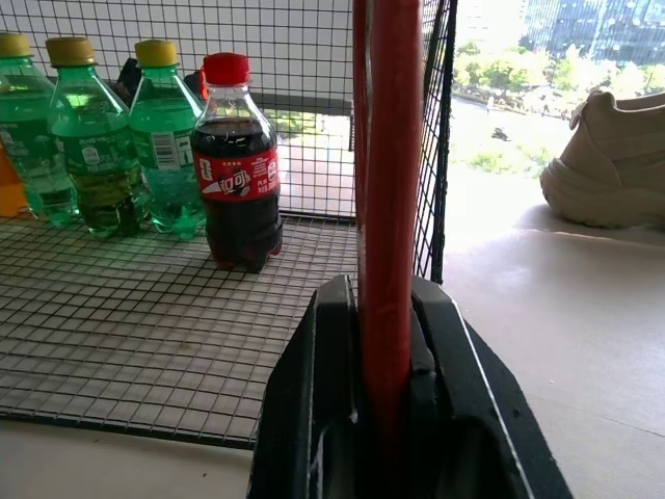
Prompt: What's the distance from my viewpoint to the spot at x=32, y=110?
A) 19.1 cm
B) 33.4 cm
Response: B

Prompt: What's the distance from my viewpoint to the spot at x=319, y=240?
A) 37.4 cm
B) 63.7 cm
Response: A

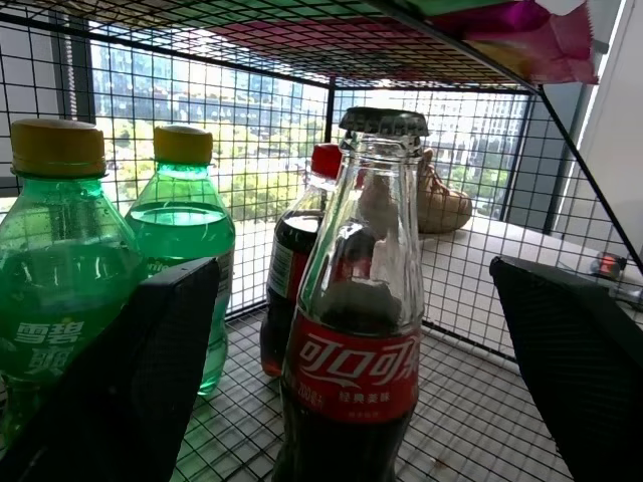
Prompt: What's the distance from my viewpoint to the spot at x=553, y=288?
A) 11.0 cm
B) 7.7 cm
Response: B

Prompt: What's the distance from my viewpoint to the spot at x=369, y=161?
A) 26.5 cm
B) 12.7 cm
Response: B

